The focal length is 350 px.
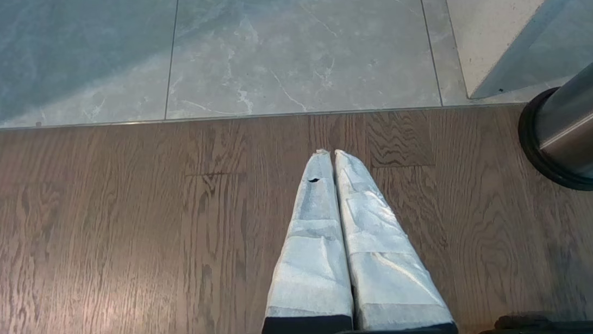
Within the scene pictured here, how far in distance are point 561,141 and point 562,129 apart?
0.023m

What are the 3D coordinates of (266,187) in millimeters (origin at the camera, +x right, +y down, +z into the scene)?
(-63, 45, 734)

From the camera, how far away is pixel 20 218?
2.385 ft

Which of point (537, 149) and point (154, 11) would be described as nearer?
point (537, 149)

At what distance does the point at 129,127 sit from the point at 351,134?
0.493m

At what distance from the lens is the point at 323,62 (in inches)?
33.25

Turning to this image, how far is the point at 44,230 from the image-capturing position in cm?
71.6

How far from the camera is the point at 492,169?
734 mm

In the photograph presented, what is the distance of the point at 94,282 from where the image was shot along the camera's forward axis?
0.676 metres

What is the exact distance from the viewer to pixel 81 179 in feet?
2.465

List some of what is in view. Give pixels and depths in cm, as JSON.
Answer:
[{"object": "steel bin", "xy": [582, 127], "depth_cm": 60.9}]

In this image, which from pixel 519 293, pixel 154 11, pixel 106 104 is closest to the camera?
pixel 519 293

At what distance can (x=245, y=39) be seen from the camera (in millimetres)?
876

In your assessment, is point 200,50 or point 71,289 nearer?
point 71,289

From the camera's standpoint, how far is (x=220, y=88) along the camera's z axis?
0.826m

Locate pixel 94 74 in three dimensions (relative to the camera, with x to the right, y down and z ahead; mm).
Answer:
(-482, -220, 850)

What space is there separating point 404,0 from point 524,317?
0.763m

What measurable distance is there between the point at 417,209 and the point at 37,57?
3.137ft
